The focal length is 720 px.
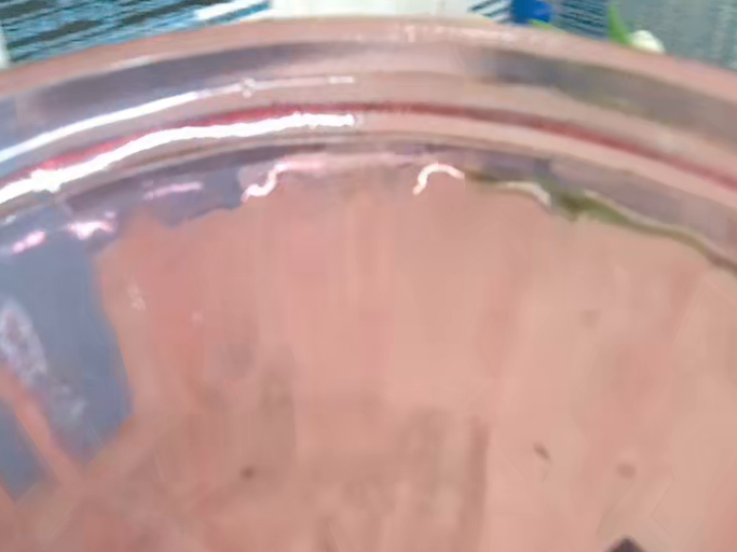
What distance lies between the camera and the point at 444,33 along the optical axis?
0.104m

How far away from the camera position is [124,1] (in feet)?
1.578

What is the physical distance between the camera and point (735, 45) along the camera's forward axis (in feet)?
2.246

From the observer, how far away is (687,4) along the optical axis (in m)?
0.699
